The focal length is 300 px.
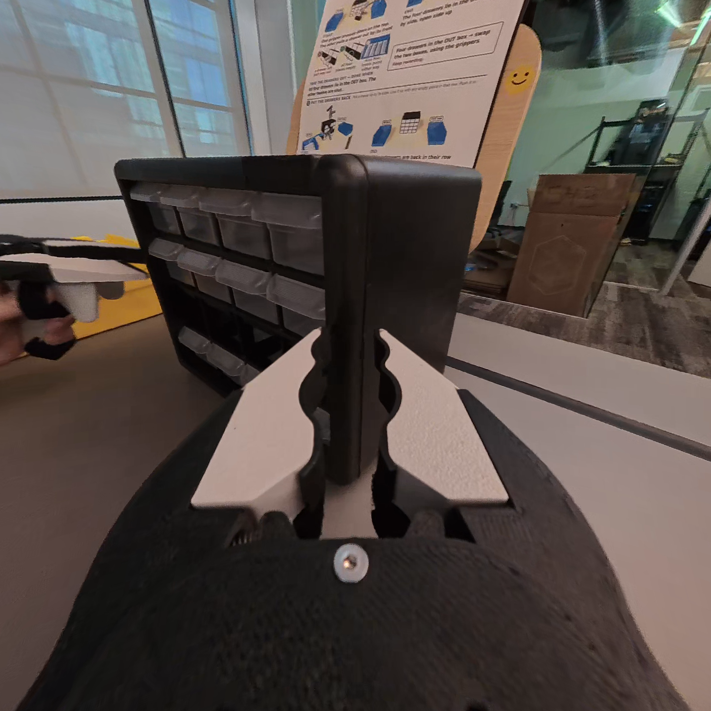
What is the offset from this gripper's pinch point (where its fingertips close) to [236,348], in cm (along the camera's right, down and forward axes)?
(-10.9, 0.7, 12.4)

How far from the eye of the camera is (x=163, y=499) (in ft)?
0.209

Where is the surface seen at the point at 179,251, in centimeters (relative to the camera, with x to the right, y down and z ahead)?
(-15.0, -8.8, 25.4)

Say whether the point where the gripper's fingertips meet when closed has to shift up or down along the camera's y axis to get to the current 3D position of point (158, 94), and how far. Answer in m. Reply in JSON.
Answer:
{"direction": "up", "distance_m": 2.067}

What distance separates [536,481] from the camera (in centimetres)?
6.7

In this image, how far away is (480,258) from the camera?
3.227m

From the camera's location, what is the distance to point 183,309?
0.318 m

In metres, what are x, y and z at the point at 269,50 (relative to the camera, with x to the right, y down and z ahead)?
(-0.791, -2.786, 2.729)

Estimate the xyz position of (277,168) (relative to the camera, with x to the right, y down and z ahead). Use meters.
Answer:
(-0.037, -0.088, 0.140)

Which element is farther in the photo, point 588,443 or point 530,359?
point 530,359

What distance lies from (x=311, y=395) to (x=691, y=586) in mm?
264

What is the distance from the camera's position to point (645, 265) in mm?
3671

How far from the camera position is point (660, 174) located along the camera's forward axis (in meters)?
4.214

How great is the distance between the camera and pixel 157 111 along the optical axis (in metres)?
2.410

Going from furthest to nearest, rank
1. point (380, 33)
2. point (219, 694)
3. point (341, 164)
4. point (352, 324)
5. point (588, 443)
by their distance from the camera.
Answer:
point (380, 33) > point (588, 443) > point (352, 324) > point (341, 164) > point (219, 694)

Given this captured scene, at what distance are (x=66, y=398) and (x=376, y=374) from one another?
0.345 m

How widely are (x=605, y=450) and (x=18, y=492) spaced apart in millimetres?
479

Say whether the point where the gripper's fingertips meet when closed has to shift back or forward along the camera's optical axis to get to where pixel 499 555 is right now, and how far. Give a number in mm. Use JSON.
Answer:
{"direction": "back", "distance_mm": 99}

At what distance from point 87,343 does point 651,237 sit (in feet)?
21.928

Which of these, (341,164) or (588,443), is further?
(588,443)

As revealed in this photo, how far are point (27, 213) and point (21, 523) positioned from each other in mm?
2843

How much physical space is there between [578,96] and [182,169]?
21.741 ft

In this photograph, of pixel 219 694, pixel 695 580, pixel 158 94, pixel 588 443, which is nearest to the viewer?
pixel 219 694

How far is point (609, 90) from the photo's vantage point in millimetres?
4274

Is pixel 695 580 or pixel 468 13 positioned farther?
pixel 468 13

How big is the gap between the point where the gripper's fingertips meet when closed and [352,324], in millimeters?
3

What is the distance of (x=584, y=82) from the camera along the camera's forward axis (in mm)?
4355
